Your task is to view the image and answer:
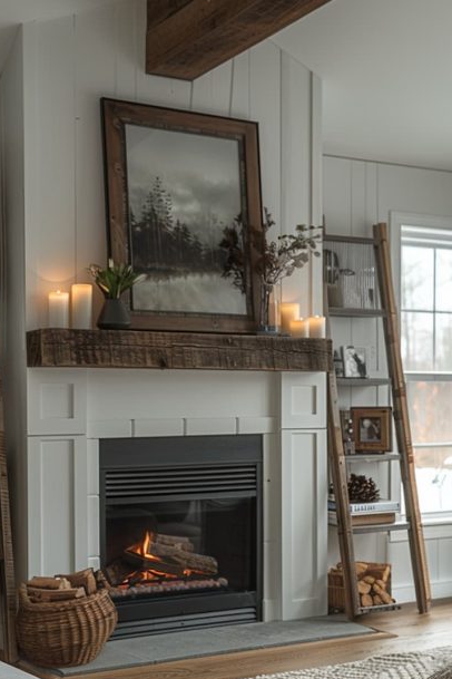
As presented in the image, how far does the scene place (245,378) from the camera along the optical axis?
4911mm

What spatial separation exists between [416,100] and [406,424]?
1706 mm

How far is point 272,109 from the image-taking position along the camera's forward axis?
16.6 ft

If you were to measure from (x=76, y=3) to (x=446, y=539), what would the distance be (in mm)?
3666

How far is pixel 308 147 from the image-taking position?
203 inches

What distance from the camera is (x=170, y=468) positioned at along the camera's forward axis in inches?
186

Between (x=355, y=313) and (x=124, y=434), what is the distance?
1.65 metres

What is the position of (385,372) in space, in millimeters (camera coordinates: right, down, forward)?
(947, 201, 5984)

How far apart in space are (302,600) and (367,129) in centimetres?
256

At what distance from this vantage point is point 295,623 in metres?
4.83

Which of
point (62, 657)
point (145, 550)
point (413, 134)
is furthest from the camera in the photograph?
point (413, 134)

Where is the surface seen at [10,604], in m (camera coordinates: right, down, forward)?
(-0.92, 1.13, 4.19)

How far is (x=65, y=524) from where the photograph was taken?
14.4ft

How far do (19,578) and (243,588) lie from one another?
1.14 metres

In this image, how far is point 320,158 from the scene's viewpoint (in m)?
5.19

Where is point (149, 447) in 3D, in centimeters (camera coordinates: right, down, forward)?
(-36, 50, 465)

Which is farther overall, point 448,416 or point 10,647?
point 448,416

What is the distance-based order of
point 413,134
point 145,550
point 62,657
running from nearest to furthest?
point 62,657 < point 145,550 < point 413,134

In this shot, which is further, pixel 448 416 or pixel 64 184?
pixel 448 416

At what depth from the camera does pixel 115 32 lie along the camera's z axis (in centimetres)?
469

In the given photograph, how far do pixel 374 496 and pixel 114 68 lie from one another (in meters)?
2.61

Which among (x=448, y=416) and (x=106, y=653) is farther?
(x=448, y=416)

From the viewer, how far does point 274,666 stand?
4.16 meters
